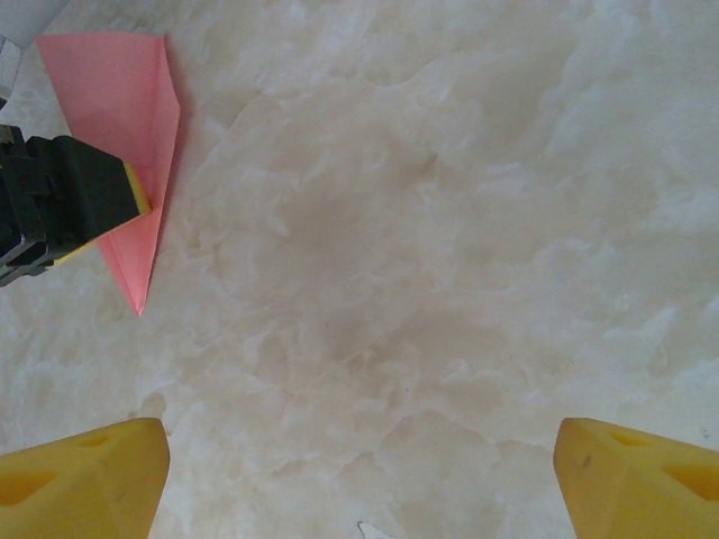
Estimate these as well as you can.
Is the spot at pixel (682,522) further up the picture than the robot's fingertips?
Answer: no
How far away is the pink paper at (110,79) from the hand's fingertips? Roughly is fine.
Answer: 13 in
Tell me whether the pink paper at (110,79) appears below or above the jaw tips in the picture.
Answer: above
